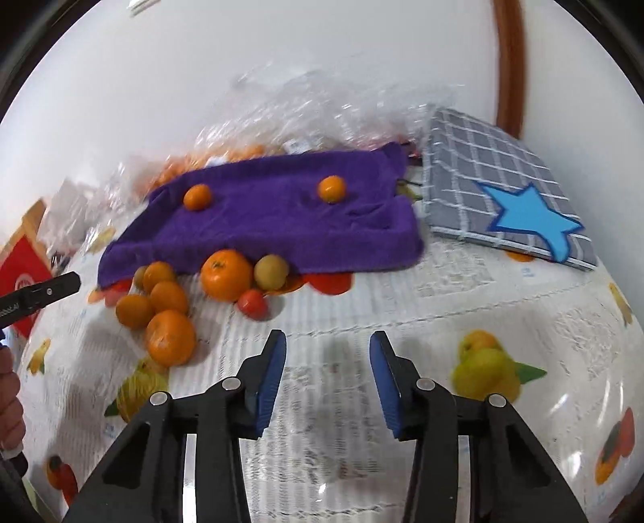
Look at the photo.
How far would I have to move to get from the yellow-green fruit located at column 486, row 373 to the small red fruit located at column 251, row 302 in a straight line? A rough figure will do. 17 cm
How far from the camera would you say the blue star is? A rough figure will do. 22 cm
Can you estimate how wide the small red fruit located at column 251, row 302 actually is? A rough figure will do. 2 cm
